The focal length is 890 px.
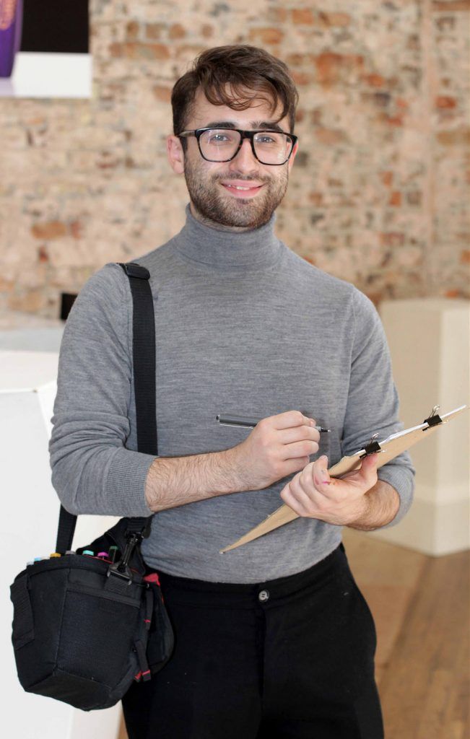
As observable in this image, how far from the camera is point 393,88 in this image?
194 inches

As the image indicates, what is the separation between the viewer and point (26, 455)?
1.80 meters

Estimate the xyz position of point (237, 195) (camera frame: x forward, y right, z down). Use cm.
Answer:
(152, 0, -30)

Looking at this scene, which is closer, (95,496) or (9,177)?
(95,496)

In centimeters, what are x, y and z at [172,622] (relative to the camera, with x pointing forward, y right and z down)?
(148, -10, 42)

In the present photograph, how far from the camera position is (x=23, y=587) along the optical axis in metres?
1.38

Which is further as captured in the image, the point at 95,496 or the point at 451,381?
the point at 451,381

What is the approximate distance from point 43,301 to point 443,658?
2.62 meters

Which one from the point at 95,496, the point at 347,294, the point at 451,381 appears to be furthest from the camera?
the point at 451,381

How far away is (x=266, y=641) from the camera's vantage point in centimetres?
146

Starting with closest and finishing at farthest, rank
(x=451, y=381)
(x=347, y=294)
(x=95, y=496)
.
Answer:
(x=95, y=496) → (x=347, y=294) → (x=451, y=381)

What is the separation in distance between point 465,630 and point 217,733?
2.45 meters

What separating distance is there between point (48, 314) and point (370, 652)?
3363mm

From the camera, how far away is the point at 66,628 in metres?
1.34

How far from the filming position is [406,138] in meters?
5.00

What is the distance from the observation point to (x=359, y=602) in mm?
1606

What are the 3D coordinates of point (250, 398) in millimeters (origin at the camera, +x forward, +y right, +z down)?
(1485, 27, 49)

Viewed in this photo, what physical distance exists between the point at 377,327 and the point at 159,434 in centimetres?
45

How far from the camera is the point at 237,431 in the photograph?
58.8 inches

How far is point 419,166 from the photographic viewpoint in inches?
199

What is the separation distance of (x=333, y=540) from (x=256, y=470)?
0.38 m

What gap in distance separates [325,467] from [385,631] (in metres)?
2.58
